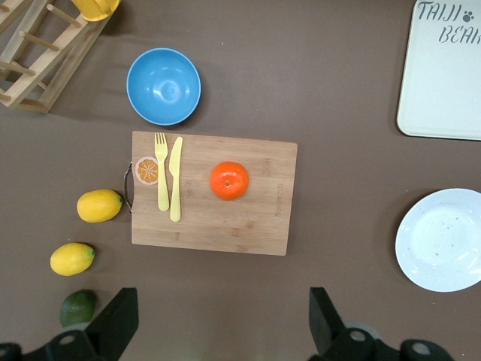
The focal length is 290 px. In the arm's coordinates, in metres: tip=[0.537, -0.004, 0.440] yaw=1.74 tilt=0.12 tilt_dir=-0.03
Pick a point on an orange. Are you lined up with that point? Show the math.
Orange: pixel (229, 177)
Where the gripper would land: (242, 175)
Gap right in the image ~ -0.024 m
Gap up in the image ~ -0.002 m
Image right, in the arm's axes = (cos(yaw), sin(yaw)) = (cos(1.74), sin(1.74)) = (-0.168, 0.986)
Image up, in the arm's axes = (-sin(yaw), cos(yaw)) = (-0.986, -0.168)
Move = gap right * image right + gap up * image up = -0.024 * (-0.168, 0.986) + (-0.002) * (-0.986, -0.168) = (0.006, -0.023) m
Target = tip + move = (0.537, -0.004) + (0.006, -0.023) = (0.543, -0.027) m
Distance to move = sqrt(0.006**2 + (-0.023)**2) = 0.024 m
Lined up (within 0.02 m)? 0.024 >= 0.02, so no
